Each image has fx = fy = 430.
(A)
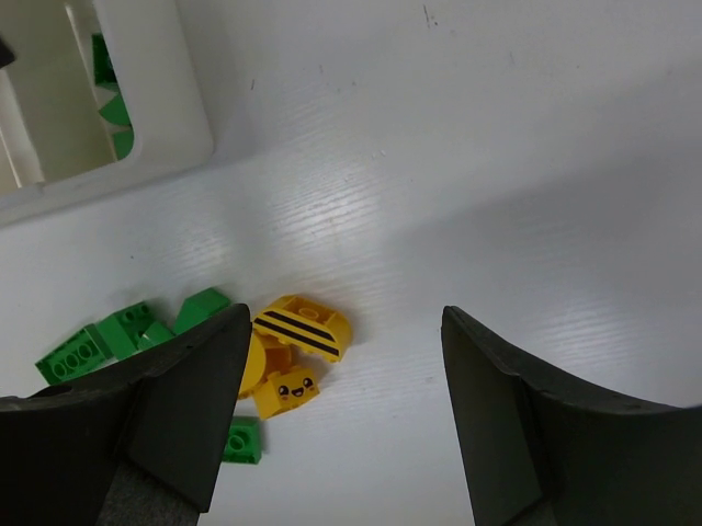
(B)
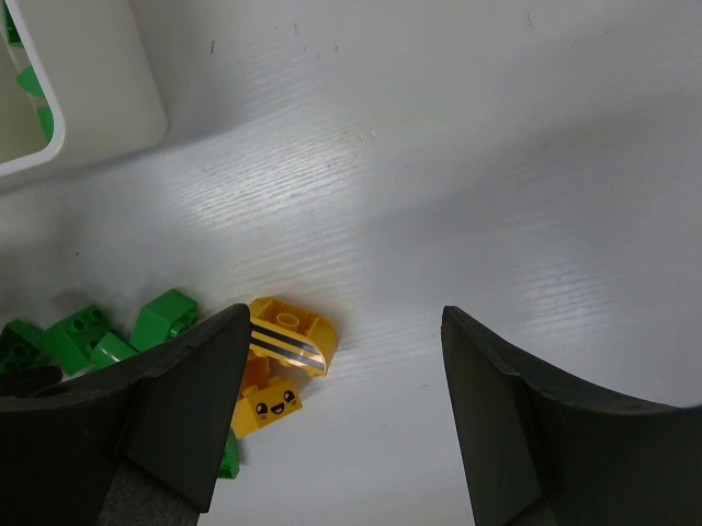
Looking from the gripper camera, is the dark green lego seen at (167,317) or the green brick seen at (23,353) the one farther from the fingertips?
The green brick.
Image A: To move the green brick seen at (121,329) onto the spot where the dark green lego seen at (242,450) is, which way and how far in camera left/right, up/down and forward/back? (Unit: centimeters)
7.9 centimeters right, 9.3 centimeters down, 2.2 centimeters forward.
